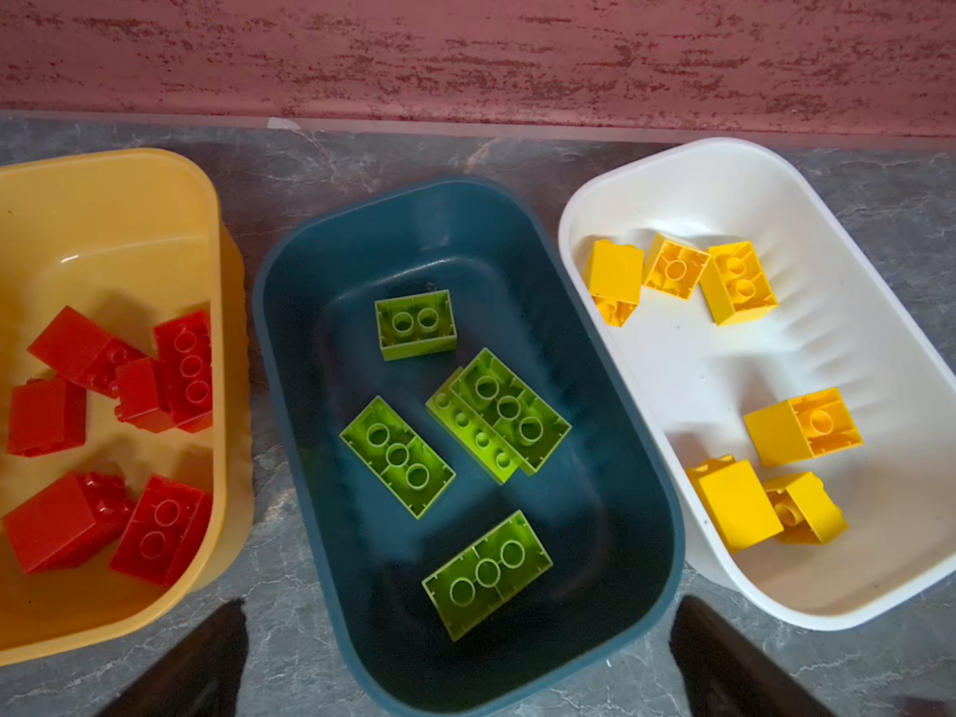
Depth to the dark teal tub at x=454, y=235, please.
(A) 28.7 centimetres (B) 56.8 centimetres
A
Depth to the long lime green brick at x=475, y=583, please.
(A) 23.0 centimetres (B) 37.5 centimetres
A
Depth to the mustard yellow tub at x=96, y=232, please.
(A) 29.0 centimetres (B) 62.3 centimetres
A
